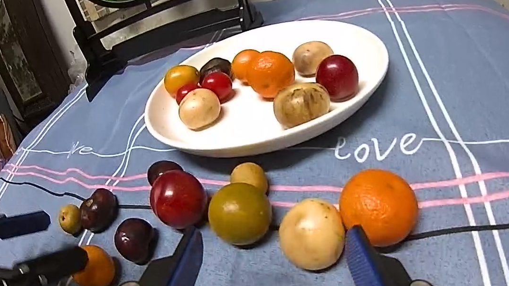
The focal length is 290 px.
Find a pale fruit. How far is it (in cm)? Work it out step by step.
Location: (311, 235)
Edges: (311, 198), (311, 271)
Size in pixels = 271 − 198 = 73 px
Physical size ≈ 3.9 cm
Depth = focal length × physical size ÷ size in pixels = 290 × 3.9 ÷ 73 = 15.5 cm
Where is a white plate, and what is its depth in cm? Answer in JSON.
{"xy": [246, 144], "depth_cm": 19.6}
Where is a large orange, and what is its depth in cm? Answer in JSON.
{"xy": [378, 206], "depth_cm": 13.7}
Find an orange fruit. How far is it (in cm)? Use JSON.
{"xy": [94, 267], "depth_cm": 16.3}
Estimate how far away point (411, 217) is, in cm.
13.6
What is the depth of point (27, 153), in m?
0.39
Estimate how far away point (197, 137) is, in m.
0.27
